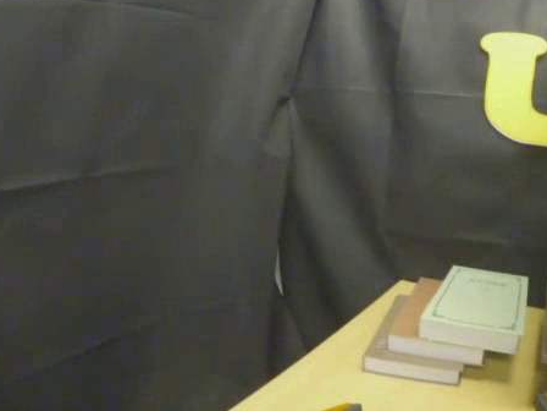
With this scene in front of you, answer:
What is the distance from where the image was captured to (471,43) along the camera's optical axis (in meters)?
0.803

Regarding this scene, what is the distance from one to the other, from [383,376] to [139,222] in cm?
58.2

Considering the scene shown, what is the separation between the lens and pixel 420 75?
2.923ft

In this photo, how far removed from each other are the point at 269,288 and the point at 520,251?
0.694 meters

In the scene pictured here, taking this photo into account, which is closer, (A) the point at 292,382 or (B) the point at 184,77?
(A) the point at 292,382

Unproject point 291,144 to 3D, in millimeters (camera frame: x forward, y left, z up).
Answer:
(1107, -44, 192)

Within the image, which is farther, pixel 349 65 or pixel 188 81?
pixel 349 65

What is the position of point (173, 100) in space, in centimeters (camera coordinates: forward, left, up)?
(80.9, 23.4, 24.3)

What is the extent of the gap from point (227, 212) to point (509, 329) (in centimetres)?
69.8

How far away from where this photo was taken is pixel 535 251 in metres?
0.755

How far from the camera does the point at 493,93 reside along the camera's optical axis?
0.771 metres

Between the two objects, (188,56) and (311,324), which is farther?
(311,324)

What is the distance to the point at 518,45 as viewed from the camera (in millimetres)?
724

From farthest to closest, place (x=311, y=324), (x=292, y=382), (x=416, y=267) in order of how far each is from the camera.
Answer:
(x=311, y=324) → (x=416, y=267) → (x=292, y=382)

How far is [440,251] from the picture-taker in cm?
91.6

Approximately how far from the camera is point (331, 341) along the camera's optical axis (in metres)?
0.706

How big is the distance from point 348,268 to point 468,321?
1.774 feet

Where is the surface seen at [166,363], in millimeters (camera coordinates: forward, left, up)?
(865, 299, -408)

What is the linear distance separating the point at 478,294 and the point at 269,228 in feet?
1.972

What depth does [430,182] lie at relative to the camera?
897mm

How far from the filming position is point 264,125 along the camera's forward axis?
1017 millimetres

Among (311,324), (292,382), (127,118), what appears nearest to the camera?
(292,382)

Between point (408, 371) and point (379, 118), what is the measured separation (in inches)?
27.74
